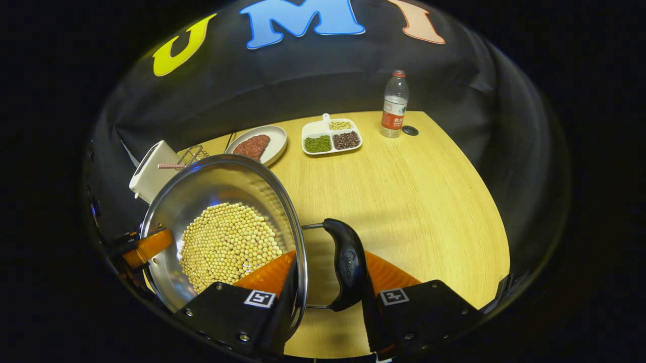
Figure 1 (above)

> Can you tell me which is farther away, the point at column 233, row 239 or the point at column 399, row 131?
The point at column 399, row 131.
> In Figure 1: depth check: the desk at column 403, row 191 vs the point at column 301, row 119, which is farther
The point at column 301, row 119.
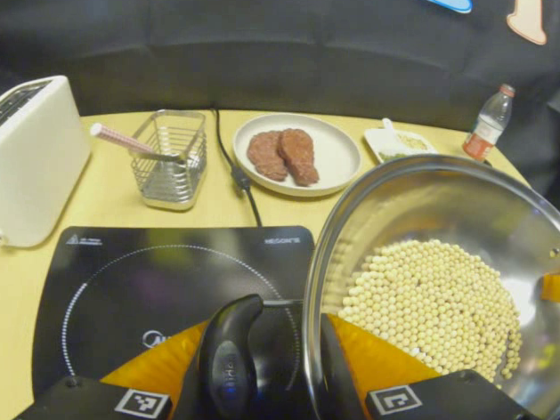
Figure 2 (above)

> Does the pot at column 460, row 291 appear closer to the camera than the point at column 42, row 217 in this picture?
Yes.
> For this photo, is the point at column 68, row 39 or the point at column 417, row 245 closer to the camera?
The point at column 417, row 245.
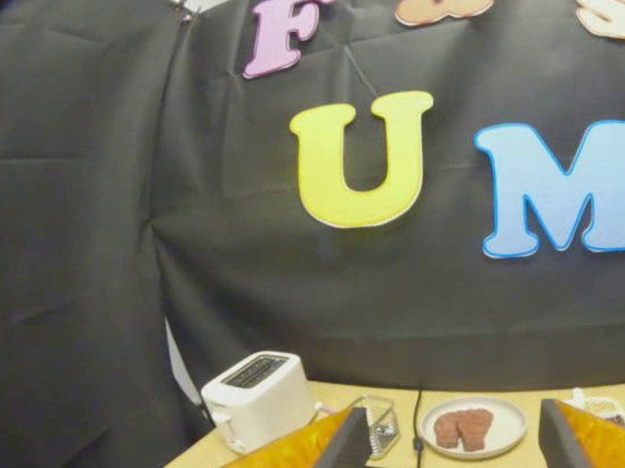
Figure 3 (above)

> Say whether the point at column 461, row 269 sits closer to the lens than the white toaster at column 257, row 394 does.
No.
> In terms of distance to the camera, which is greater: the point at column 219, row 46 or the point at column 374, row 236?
The point at column 219, row 46.
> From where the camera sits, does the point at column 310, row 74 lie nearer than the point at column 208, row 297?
Yes.
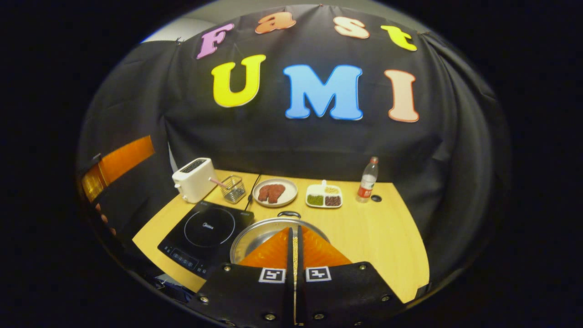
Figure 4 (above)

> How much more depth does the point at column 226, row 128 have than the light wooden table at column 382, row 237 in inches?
Approx. 11.6 inches.
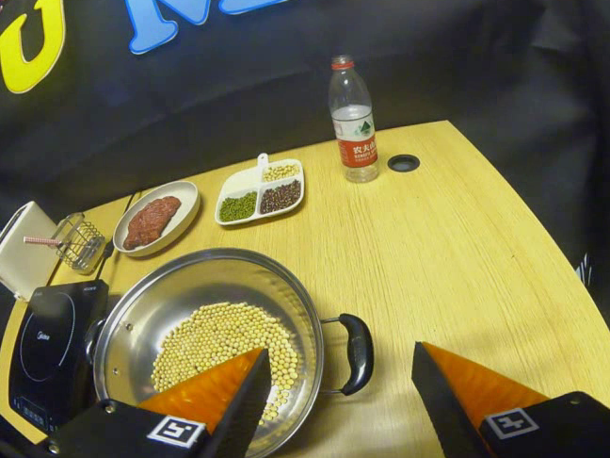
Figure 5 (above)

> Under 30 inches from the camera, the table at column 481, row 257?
Yes.
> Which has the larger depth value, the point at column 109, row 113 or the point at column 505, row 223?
The point at column 109, row 113.
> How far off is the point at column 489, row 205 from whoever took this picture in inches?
Approx. 14.3 inches.
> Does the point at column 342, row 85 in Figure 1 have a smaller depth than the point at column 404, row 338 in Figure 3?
Yes.
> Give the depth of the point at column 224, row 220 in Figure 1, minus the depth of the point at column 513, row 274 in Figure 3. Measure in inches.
-19.1 inches.
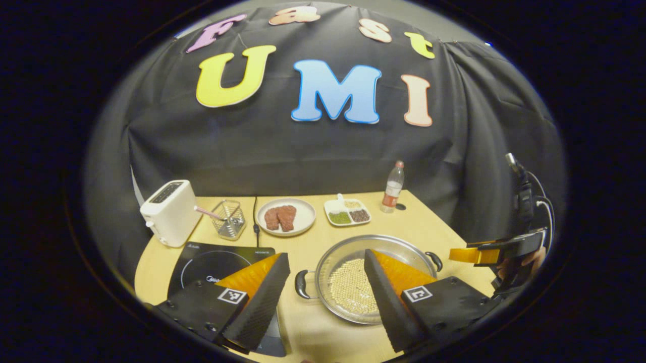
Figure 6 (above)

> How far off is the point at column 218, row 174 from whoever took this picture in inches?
Approx. 24.5 inches.
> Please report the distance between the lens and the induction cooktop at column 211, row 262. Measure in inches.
Approx. 11.9 inches.
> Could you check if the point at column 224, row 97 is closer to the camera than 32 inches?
Yes.
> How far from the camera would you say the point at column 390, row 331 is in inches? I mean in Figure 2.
Approx. 6.8 inches.
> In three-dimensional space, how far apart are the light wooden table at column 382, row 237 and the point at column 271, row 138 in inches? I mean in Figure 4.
Approx. 26.9 inches.
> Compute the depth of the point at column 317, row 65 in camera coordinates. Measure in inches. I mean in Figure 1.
Approx. 13.6 inches.
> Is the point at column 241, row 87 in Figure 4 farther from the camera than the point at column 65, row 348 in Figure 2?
Yes.
